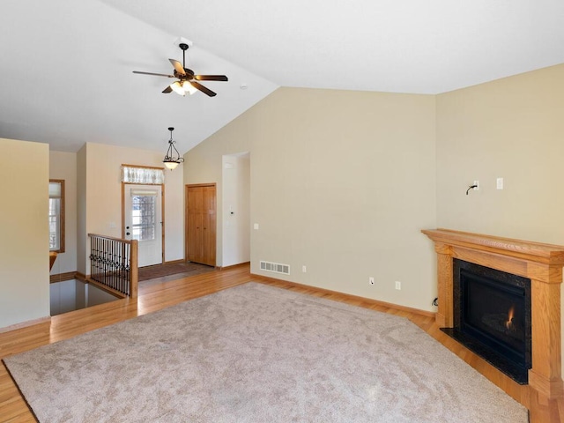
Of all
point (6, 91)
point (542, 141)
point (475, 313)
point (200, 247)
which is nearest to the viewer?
point (542, 141)

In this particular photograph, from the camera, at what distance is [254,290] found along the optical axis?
209 inches

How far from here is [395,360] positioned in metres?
2.95

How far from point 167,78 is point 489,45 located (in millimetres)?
4250

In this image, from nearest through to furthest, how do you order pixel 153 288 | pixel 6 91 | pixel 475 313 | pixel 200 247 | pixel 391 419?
pixel 391 419, pixel 475 313, pixel 6 91, pixel 153 288, pixel 200 247

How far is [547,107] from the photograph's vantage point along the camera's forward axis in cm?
282

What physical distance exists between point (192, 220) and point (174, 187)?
3.27ft

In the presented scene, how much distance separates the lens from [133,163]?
269 inches

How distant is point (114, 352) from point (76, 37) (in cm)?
370

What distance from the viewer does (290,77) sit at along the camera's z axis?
4715 millimetres

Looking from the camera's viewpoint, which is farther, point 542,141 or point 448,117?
point 448,117

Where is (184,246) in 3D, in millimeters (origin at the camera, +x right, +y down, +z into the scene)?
(-2648, 946, 7914)

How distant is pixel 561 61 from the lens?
2.68 meters

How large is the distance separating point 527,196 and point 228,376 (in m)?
3.44

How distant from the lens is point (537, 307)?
261 cm

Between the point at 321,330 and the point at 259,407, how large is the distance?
4.92 feet

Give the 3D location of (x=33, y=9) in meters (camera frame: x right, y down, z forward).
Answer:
(-2.61, -2.13, 3.07)

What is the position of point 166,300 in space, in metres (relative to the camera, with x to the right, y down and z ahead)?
(-1.89, 1.46, 4.74)

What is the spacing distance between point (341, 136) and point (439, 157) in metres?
1.56

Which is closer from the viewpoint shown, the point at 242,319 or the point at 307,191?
the point at 242,319

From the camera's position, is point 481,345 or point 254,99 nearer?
point 481,345

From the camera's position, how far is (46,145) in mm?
4059

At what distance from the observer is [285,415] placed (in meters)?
2.20
